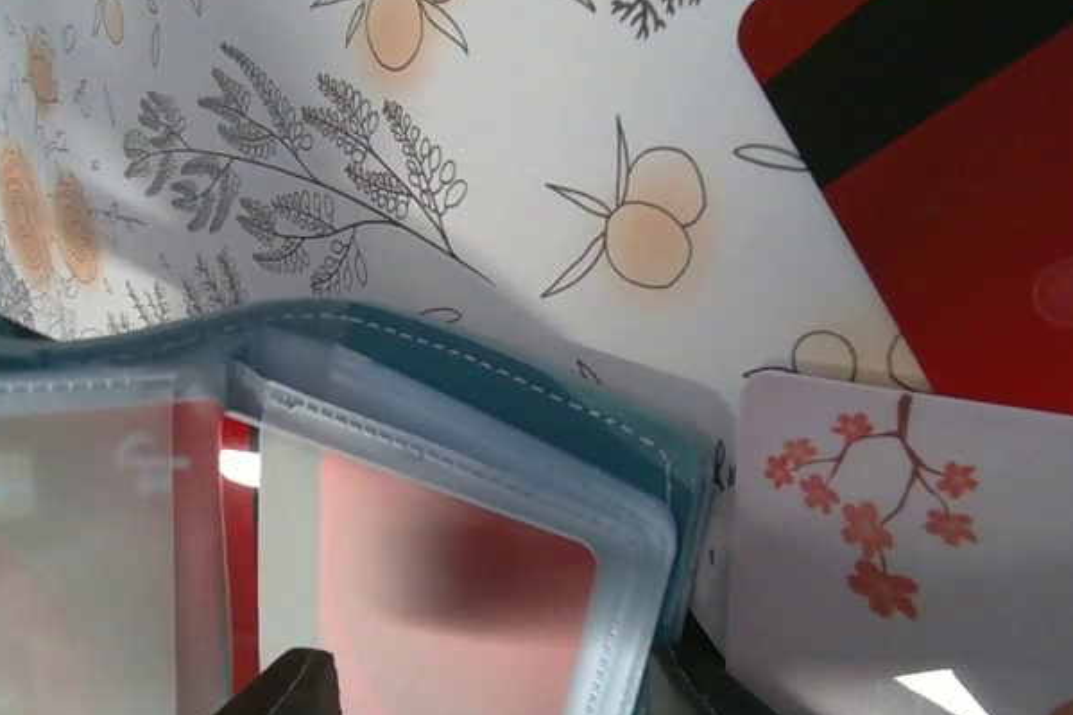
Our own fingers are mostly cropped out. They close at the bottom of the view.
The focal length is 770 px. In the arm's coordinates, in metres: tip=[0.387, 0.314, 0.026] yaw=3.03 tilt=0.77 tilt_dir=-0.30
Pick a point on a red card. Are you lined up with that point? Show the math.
Red card: at (1005, 110)
Where the gripper would land if lowered vertically: (516, 676)
Gap right in the image ≈ 0.040 m
Gap up in the image ≈ 0.066 m
Image right, in the arm's axes = (cos(yaw), sin(yaw)) = (cos(3.03), sin(3.03)) = (-0.994, 0.111)
Image up, in the arm's axes = (-sin(yaw), cos(yaw)) = (-0.111, -0.994)
Move = gap right × image right + gap up × image up = 0.040 × (-0.994, 0.111) + 0.066 × (-0.111, -0.994) = (-0.047, -0.061) m
Goal = tip + move = (0.387, 0.314) + (-0.047, -0.061) = (0.340, 0.253) m
Length of the move = √((-0.047)² + (-0.061)²) = 0.077 m
Lined up (within 0.02 m)? 0.077 ≥ 0.02, so no
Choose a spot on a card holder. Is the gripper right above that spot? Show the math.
Card holder: at (368, 380)
Where the gripper would land if lowered vertically: (516, 676)
Gap right in the image ≈ -0.024 m
Gap up in the image ≈ 0.036 m
Image right, in the arm's axes = (cos(yaw), sin(yaw)) = (cos(3.03), sin(3.03)) = (-0.994, 0.111)
Image up, in the arm's axes = (-sin(yaw), cos(yaw)) = (-0.111, -0.994)
Move = gap right × image right + gap up × image up = -0.024 × (-0.994, 0.111) + 0.036 × (-0.111, -0.994) = (0.020, -0.038) m
Goal = tip + move = (0.387, 0.314) + (0.020, -0.038) = (0.407, 0.276) m
Length of the move = √(0.020² + (-0.038)²) = 0.043 m
Lined up (within 0.02 m)? 0.043 ≥ 0.02, so no
